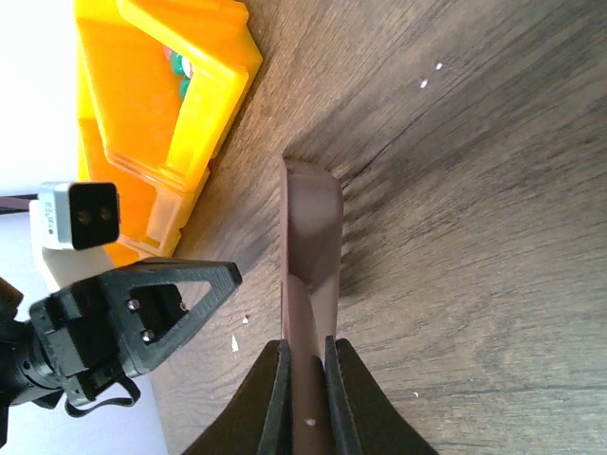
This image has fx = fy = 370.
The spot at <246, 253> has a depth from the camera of 29 centimeters.
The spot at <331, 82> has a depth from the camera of 18 centimeters.
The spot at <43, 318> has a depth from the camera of 20 centimeters.
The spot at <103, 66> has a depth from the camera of 29 centimeters.
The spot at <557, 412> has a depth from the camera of 12 centimeters.
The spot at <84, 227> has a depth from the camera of 23 centimeters.
